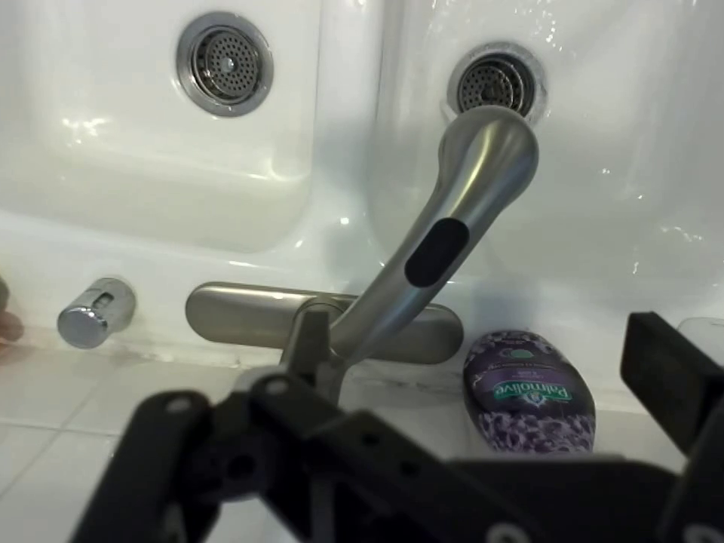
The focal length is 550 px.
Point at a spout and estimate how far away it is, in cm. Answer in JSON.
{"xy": [489, 144], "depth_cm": 27.5}
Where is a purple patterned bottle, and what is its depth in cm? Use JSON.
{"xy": [529, 402], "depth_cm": 41.5}
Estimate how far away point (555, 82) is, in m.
0.63
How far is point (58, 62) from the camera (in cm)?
62.8
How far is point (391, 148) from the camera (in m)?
0.66
